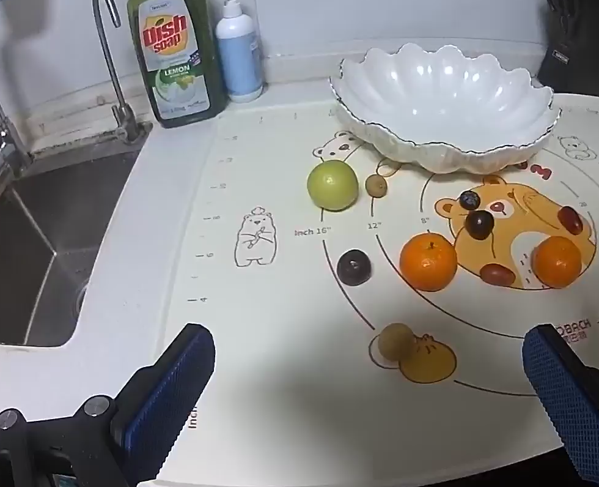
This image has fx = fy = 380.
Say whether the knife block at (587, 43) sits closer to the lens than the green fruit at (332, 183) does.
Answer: no
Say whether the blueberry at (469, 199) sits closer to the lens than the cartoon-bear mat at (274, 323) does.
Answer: no
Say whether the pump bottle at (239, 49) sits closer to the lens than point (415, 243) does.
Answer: no
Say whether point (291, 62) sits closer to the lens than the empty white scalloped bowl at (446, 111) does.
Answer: no
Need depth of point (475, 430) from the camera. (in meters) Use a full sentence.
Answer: In this image, the depth of point (475, 430) is roughly 0.214 m.
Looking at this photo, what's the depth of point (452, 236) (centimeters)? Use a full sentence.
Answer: The camera sees point (452, 236) at a depth of 33.0 cm.
